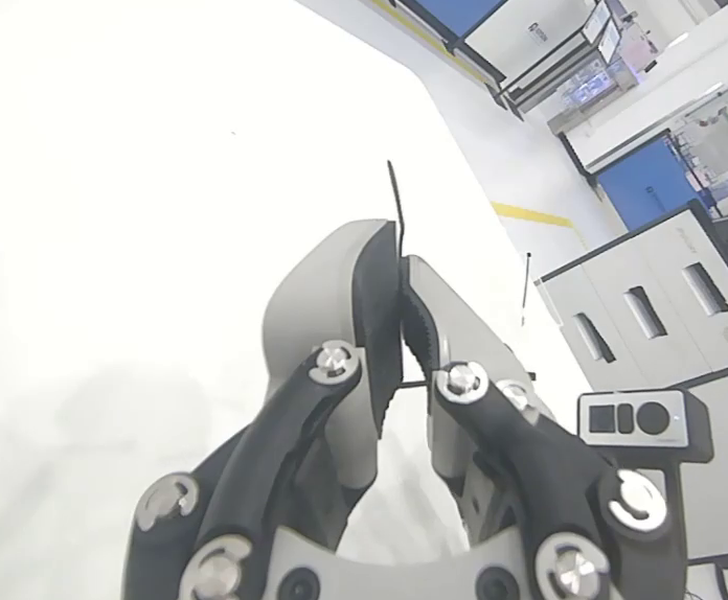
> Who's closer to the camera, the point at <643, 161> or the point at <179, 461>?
The point at <179, 461>
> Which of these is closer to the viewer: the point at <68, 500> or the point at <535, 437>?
The point at <535, 437>
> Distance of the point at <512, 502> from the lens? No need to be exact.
8 cm
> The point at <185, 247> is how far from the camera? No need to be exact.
26 cm
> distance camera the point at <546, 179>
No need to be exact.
332 cm
